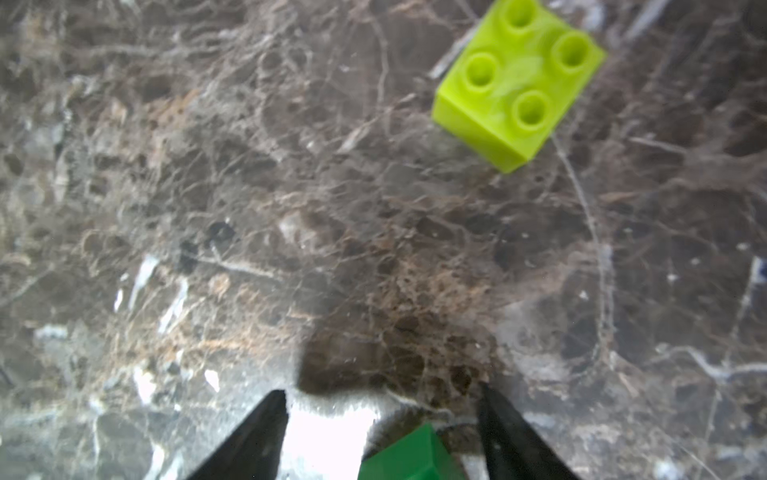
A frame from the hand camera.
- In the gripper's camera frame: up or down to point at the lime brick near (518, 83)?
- Up
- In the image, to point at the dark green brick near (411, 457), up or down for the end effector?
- Down
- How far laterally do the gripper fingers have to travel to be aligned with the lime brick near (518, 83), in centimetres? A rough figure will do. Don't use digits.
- Right by four centimetres
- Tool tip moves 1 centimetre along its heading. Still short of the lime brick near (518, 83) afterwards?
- Yes
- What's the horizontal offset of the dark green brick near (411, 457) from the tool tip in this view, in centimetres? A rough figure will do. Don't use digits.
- Right by one centimetre
